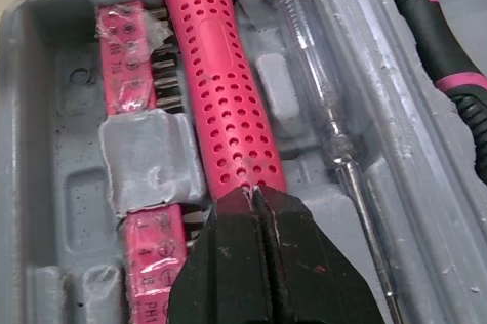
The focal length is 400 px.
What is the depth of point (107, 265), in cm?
11.0
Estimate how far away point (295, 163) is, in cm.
12.3
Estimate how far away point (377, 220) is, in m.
0.108
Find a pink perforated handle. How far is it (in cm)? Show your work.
Pixel: (219, 93)
Endpoints: (190, 94), (254, 80)
Size in pixels = √((254 − 190)² + (94 − 80)²) = 66 px
True size ≈ 2.1 cm
Depth = focal length × true size / size in pixels = 400 × 2.1 / 66 = 12.7 cm
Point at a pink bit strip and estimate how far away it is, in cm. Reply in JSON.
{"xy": [130, 74], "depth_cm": 13.0}
